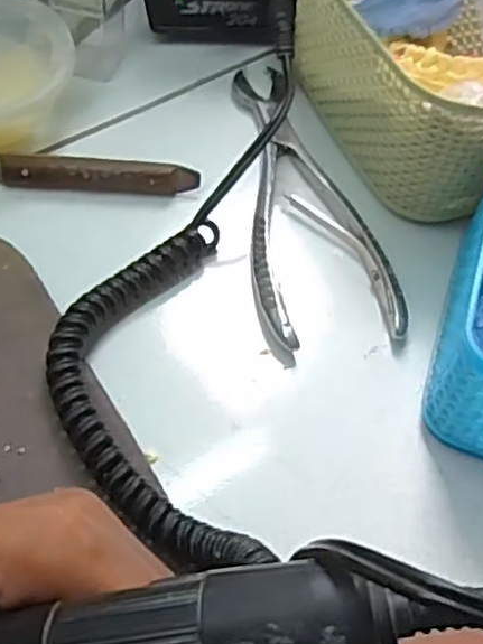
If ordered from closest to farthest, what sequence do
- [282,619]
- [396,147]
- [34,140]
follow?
[282,619]
[396,147]
[34,140]

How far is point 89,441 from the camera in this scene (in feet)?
0.98

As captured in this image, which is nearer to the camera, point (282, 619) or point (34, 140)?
point (282, 619)

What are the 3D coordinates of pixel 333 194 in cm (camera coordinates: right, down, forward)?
(4.6, -6.6, 39.7)

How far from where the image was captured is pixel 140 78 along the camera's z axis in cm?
44.8

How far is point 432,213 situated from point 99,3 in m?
0.21

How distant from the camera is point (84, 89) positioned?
432mm

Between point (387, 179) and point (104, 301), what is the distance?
15.3 cm

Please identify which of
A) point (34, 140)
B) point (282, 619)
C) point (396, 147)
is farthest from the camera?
point (34, 140)

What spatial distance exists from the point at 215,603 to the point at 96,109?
0.33 meters

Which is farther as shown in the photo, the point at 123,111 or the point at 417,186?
the point at 123,111

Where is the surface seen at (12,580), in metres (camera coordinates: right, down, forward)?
(-0.059, 0.066, 0.195)

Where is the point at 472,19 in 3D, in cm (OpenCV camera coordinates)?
(13.1, -17.4, 44.6)

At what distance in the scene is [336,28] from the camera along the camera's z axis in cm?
37.4

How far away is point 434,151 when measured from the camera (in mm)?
347

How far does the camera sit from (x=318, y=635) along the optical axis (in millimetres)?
164

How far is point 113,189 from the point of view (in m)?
0.39

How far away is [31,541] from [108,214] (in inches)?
8.65

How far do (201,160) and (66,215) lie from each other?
0.09m

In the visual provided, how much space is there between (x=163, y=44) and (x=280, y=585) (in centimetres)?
36.7

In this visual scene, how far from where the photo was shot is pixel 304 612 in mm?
168

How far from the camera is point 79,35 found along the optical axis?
1.482ft

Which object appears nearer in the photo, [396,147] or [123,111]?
[396,147]
